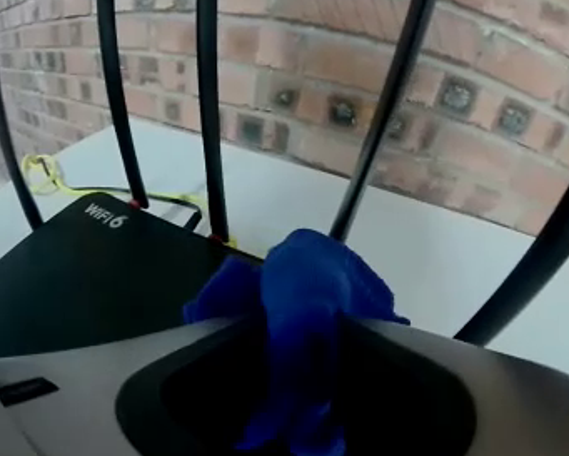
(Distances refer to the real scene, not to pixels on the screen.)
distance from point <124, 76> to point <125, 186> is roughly 256 mm
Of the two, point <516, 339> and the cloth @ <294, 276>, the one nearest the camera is the cloth @ <294, 276>.
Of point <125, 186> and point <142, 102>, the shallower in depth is point <125, 186>.
